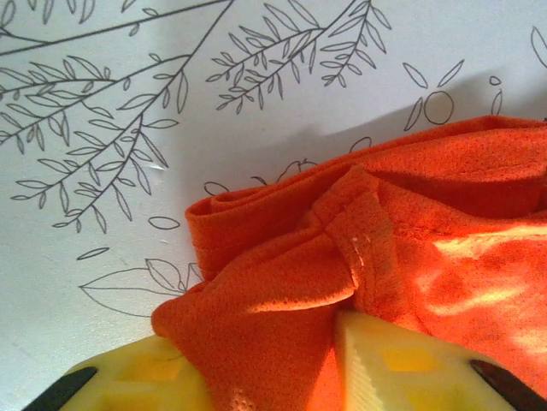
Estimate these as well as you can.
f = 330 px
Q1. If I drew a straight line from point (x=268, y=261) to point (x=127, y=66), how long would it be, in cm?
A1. Around 5.5 centimetres.

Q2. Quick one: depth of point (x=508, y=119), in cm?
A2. Around 9.4 centimetres.

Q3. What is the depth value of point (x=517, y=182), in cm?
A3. Around 9.3 centimetres.

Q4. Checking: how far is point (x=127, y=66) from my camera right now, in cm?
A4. Around 7.5 centimetres.

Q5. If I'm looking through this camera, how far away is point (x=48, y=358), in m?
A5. Around 0.086 metres.

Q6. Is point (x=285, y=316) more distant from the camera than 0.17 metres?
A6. No.

